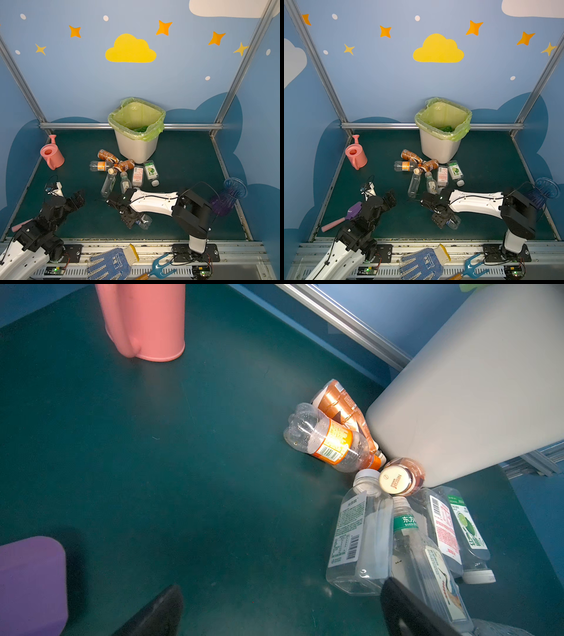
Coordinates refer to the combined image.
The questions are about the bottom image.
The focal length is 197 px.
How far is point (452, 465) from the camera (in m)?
0.327
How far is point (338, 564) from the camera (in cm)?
22.1
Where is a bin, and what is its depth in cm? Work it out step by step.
Pixel: (473, 390)
Edge pixels: (451, 316), (503, 461)
Size in pixels = sqrt((503 - 451)^2 + (461 - 316)^2) = 154 px
Real size ≈ 20.5 cm
Distance from the camera = focal length * real size / size in pixels = 197 * 20.5 / 154 = 26.2 cm
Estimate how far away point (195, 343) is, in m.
0.309
